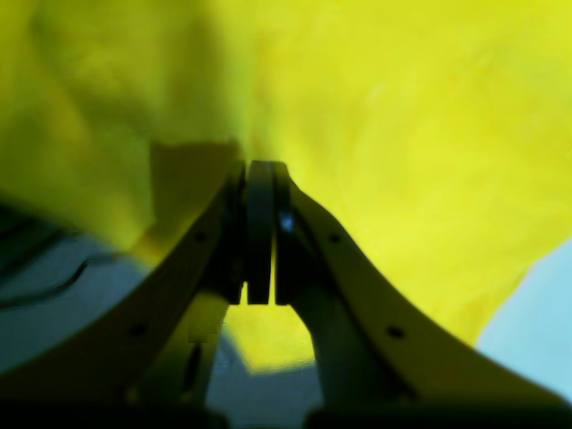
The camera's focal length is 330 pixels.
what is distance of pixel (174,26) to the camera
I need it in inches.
~5.0 in
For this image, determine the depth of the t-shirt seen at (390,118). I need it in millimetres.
~149 mm
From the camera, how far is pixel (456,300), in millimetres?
~184 mm
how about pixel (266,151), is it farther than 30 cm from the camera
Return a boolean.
False
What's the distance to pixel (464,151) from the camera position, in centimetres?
~15.8 cm
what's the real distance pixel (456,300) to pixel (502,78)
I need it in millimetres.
~112 mm
